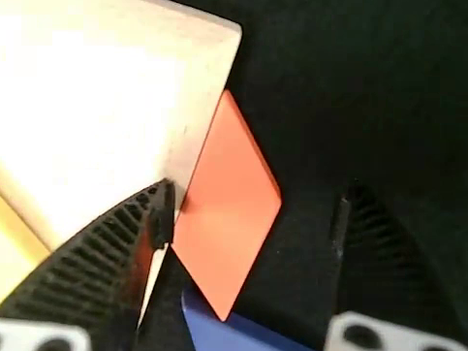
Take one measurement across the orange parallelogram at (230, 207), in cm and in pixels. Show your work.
Physical size: about 2.6 cm
Opposite edges: (187, 192), (273, 223)
Apparent size = sqrt((273 - 187)^2 + (223 - 192)^2) = 91 px
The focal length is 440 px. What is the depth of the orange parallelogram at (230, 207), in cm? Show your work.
Depth = focal length * physical size / apparent size = 440 * 2.6 / 91 = 12.6 cm
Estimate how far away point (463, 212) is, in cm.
12.2
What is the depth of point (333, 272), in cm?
13.5
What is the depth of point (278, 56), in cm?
10.5
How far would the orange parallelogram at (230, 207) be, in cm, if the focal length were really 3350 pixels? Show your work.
Depth = focal length * physical size / apparent size = 3350 * 2.6 / 91 = 95.7 cm
